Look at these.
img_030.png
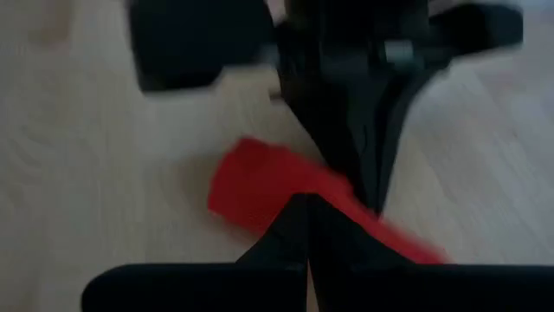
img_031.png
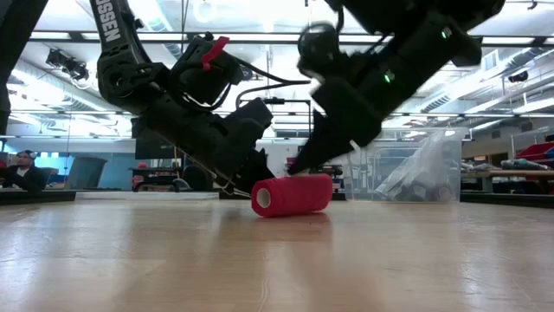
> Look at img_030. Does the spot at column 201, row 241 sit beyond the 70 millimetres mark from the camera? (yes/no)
yes
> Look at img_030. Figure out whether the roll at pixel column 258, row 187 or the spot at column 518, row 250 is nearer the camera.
the roll at pixel column 258, row 187
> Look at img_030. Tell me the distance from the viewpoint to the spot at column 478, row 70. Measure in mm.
240 millimetres
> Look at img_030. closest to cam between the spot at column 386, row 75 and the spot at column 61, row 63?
the spot at column 386, row 75
